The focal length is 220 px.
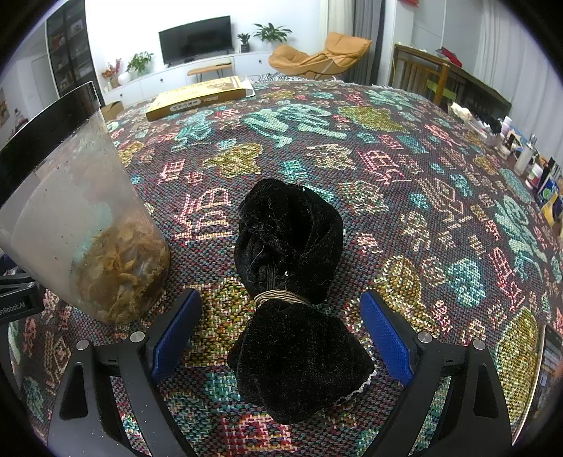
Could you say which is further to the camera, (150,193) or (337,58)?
(337,58)

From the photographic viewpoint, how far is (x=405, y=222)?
0.478ft

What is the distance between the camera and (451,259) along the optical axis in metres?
0.124

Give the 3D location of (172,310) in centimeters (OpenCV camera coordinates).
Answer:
(-4.7, 3.5, 8.5)

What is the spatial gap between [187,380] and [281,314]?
6.6 centimetres

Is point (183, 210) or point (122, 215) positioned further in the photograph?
point (183, 210)

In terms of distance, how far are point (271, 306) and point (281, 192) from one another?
5.5 cm

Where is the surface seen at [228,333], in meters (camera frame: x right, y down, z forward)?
(-0.026, 0.052, 0.102)

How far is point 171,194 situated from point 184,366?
0.134 meters

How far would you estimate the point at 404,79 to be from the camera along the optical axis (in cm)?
133.8

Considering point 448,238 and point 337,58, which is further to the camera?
point 337,58

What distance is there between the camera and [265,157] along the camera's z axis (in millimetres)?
194

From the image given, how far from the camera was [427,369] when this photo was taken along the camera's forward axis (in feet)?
0.157

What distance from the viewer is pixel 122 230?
8.8 centimetres

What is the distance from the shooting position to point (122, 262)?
0.298ft

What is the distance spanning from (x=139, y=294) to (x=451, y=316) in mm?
190

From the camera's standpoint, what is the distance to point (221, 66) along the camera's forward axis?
170.0cm
